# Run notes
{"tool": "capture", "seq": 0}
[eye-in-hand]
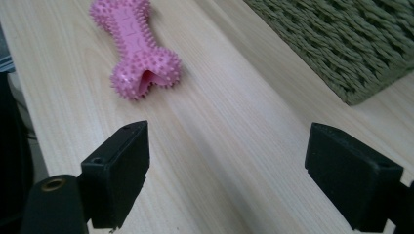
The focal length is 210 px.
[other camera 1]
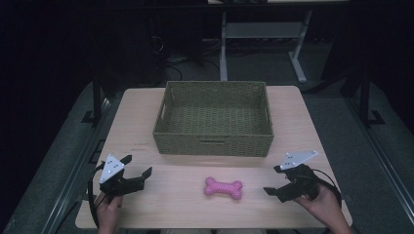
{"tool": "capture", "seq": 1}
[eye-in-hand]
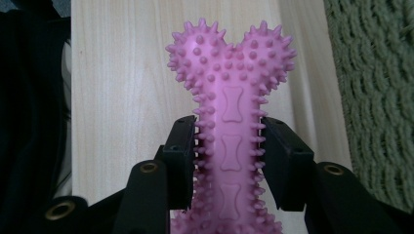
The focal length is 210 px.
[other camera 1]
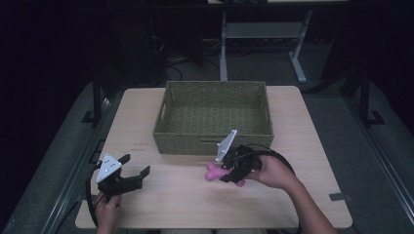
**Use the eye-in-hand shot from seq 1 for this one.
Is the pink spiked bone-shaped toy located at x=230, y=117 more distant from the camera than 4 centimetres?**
Yes

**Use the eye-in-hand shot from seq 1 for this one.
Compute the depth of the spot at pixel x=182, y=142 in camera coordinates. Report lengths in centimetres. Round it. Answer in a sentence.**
The camera is 8 centimetres from the spot at pixel x=182, y=142.

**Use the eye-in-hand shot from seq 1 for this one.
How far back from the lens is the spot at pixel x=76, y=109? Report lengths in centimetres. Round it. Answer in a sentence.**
It's about 19 centimetres away.

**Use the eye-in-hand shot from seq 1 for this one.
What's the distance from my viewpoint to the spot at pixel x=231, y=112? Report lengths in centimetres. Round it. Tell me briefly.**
9 centimetres from the camera.

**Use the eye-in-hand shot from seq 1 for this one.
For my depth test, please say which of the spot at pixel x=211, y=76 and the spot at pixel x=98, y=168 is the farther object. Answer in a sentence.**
The spot at pixel x=98, y=168 is further away.

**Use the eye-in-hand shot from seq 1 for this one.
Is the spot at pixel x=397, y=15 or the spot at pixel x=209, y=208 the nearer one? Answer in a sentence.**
It looks like the spot at pixel x=209, y=208 is nearer.

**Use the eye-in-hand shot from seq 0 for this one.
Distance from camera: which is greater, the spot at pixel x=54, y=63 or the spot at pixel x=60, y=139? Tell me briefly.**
The spot at pixel x=54, y=63, by depth.

